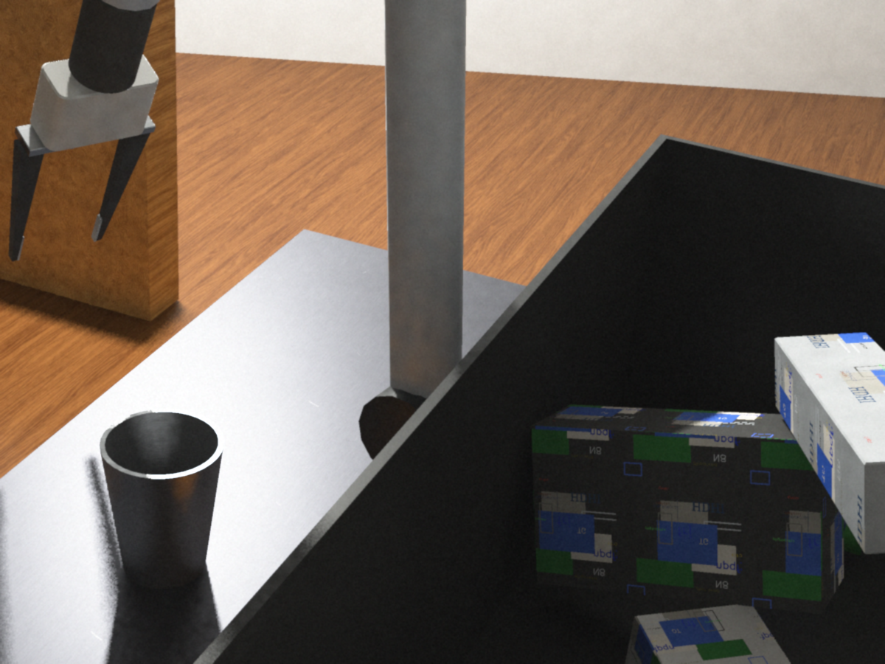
[INFO] line length the cup @ (162, 505) to the box @ (683, 507): 0.285 m
[INFO] point-to-point distance pixel (37, 516)–pixel (670, 650): 0.402 m
[INFO] straight-line distance pixel (150, 511) to pixel (847, 430): 0.386 m
[INFO] camera range to the box @ (683, 507): 0.723 m
[INFO] Euclidean distance pixel (666, 651) to pixel (86, 426): 0.447 m
[INFO] depth to the cup @ (162, 505): 0.760 m
[INFO] pixel (666, 651) distance from viewpoint: 0.682 m
[INFO] farther target (pixel (777, 226), pixel (670, 650)): pixel (777, 226)
